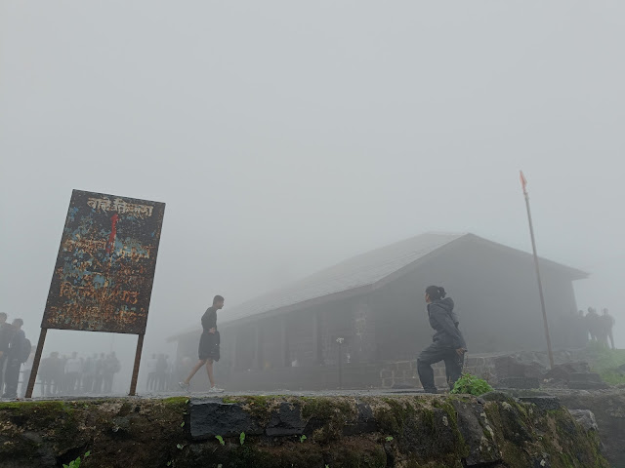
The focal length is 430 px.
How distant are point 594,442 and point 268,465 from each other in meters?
3.10

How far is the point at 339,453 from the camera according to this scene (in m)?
2.21

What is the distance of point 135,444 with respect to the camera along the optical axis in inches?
74.9

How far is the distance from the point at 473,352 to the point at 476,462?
12.3 metres

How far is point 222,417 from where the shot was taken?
2.05 meters

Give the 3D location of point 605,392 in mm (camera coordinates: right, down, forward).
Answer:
(4320, 2336, 6316)

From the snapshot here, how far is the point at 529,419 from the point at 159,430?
2622mm

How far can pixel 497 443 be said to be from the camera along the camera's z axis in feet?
9.28

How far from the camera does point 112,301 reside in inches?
131

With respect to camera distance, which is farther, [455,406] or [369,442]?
[455,406]

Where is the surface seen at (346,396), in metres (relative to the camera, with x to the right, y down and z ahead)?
(0.20, 0.98, 2.58)

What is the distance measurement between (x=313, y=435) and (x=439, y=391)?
3.48m

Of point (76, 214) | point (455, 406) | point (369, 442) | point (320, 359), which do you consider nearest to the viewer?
point (369, 442)

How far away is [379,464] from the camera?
89.0 inches

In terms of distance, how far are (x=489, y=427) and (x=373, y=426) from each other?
100 centimetres

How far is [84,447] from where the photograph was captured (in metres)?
1.83

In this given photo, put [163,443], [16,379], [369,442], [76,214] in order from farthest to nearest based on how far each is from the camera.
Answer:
[16,379]
[76,214]
[369,442]
[163,443]

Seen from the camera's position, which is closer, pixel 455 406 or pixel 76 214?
pixel 455 406

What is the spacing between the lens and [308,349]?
16000mm

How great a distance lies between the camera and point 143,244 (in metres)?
3.51

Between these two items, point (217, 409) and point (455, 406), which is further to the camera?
point (455, 406)

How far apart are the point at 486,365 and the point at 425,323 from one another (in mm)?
4187

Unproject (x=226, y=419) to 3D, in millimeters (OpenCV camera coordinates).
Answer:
(-414, 891, 2055)
